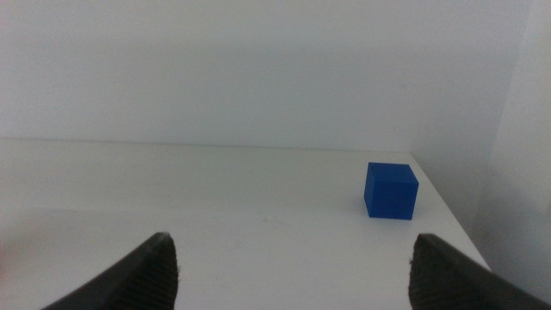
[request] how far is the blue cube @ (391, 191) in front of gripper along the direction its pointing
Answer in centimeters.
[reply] Looks like 32.6 centimeters.
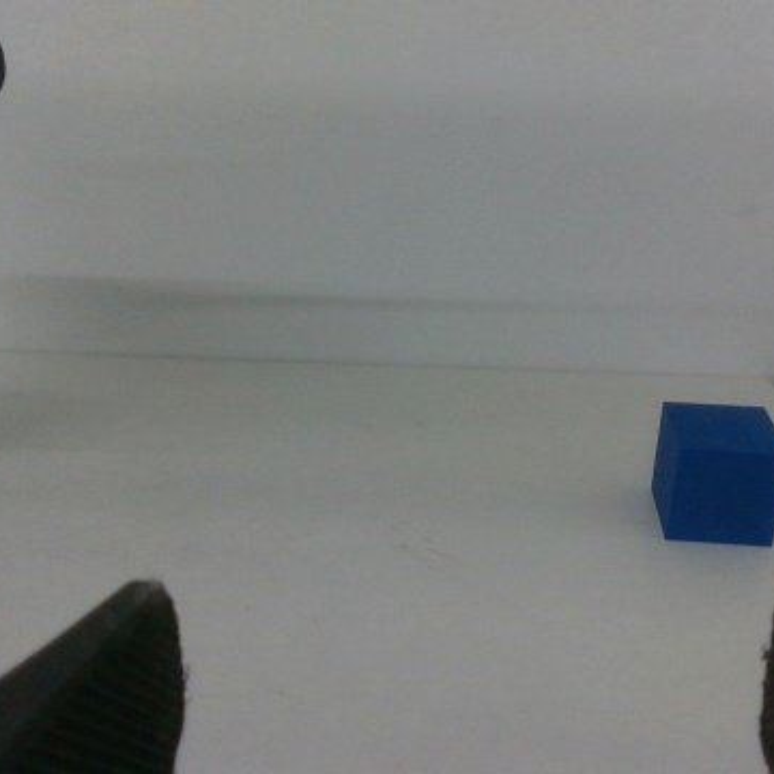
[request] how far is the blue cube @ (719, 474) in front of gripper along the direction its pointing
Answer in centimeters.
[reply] Looks like 32.5 centimeters.
